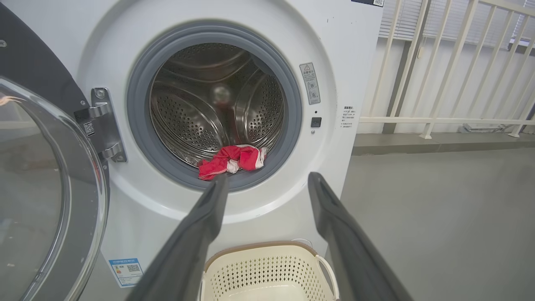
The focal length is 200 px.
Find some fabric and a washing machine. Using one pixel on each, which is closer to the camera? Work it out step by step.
Fabric: at (236, 157), depth ~ 52.2 cm
Washing machine: at (101, 67), depth ~ 31.7 cm
Depths: 31.7 < 52.2
Closer: washing machine
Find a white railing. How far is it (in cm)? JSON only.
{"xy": [478, 109], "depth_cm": 151.2}
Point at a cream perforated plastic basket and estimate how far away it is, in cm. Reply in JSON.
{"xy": [270, 271], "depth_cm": 54.0}
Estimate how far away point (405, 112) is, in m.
1.541
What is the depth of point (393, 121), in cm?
148.9
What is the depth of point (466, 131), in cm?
161.7
